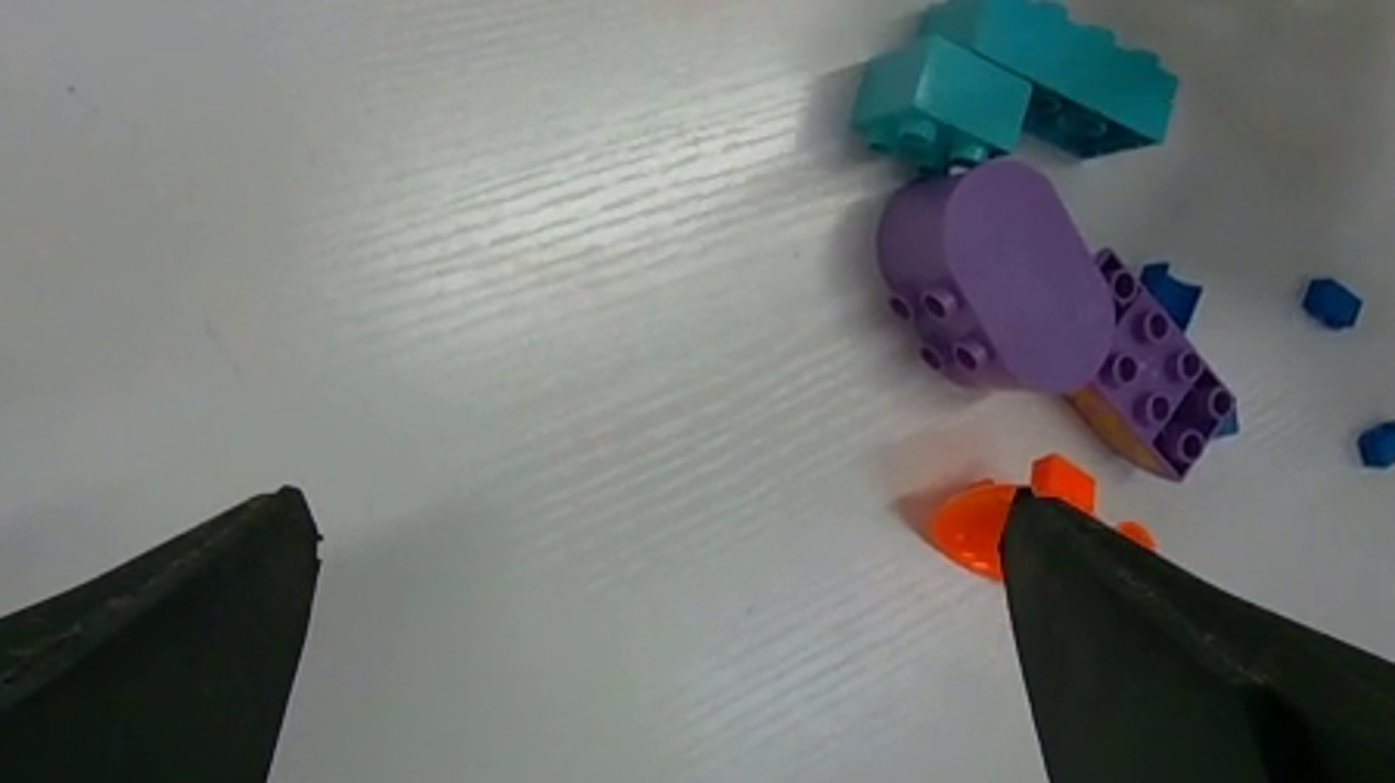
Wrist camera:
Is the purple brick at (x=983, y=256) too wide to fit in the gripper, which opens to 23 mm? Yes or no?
Yes.
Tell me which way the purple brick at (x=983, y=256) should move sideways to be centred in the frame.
Left.
